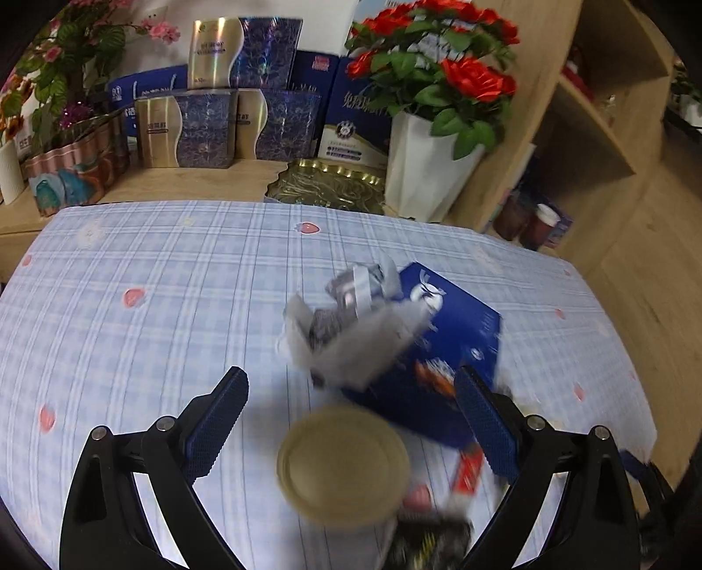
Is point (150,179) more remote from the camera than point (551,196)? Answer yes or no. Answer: No.
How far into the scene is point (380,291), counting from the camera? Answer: 0.154 m.
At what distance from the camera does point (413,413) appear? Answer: 0.181 m.
